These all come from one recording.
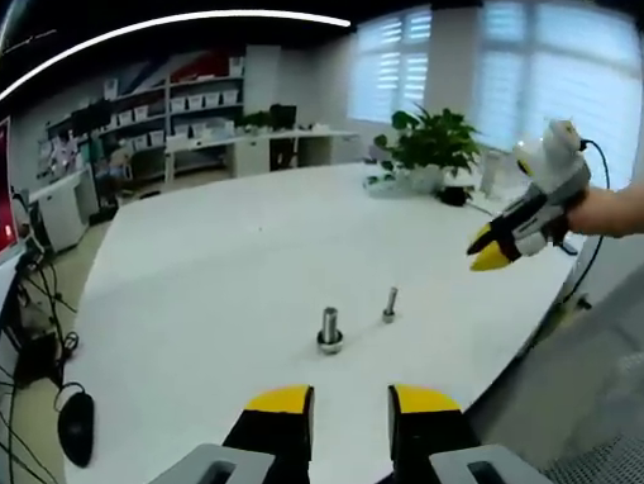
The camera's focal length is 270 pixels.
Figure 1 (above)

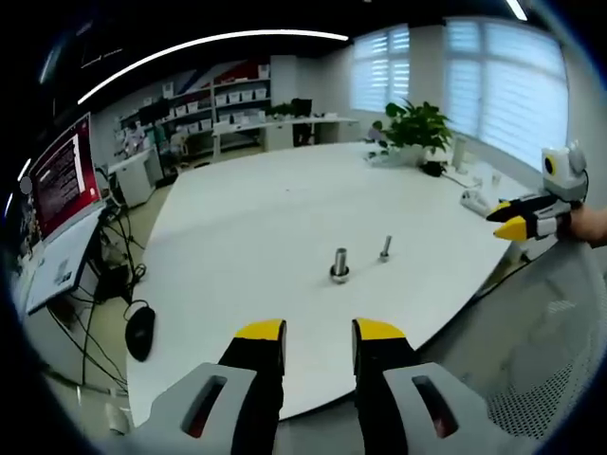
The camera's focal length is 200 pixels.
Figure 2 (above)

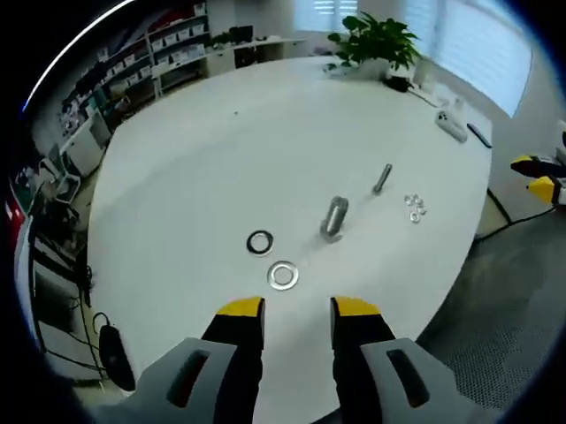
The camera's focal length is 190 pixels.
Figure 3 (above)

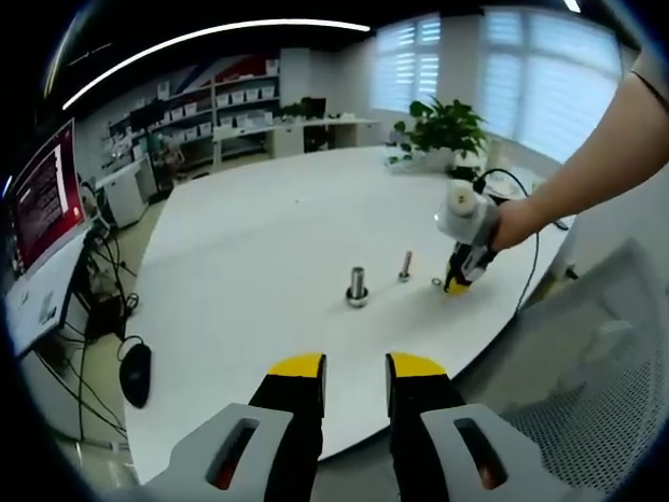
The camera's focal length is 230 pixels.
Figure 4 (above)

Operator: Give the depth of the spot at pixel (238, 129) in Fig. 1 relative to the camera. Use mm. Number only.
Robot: 3171
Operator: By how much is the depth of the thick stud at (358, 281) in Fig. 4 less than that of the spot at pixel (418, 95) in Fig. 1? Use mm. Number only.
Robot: 2484
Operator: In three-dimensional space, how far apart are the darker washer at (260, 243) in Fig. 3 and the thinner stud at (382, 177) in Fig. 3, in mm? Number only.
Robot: 195
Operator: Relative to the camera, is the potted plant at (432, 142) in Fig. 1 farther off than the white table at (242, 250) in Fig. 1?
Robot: Yes.
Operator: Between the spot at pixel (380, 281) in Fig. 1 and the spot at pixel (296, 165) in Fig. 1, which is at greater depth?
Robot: spot at pixel (296, 165) in Fig. 1
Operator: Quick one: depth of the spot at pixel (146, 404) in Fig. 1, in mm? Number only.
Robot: 245
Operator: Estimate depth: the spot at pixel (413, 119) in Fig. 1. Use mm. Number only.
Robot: 922
